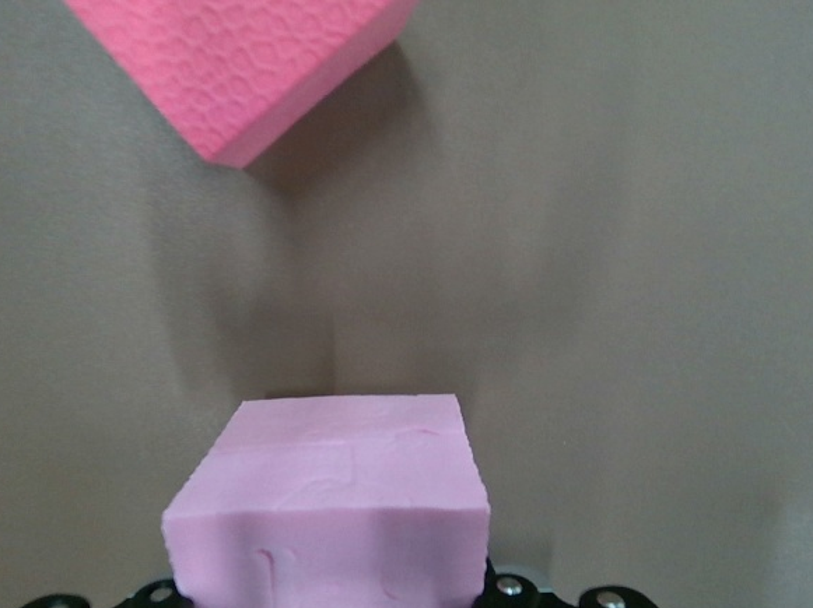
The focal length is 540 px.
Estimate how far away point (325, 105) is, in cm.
15.6
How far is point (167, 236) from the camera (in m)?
0.160
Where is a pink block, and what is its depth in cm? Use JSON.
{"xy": [325, 531], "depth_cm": 10.0}
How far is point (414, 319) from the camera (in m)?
0.175
